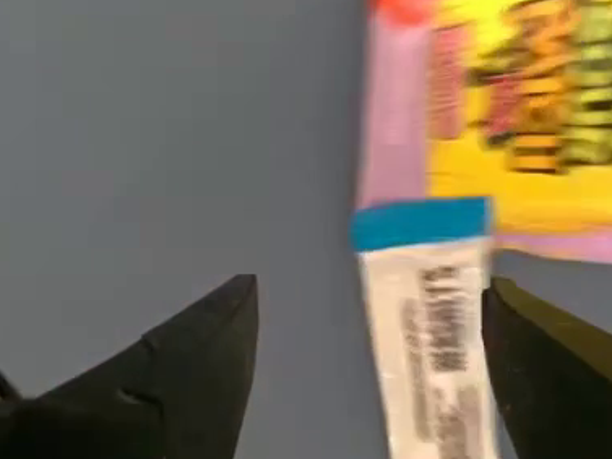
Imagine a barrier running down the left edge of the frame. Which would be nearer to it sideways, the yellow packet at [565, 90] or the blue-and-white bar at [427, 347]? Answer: The blue-and-white bar.
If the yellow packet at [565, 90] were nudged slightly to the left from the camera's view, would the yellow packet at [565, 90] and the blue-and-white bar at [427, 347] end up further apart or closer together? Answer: Closer together.
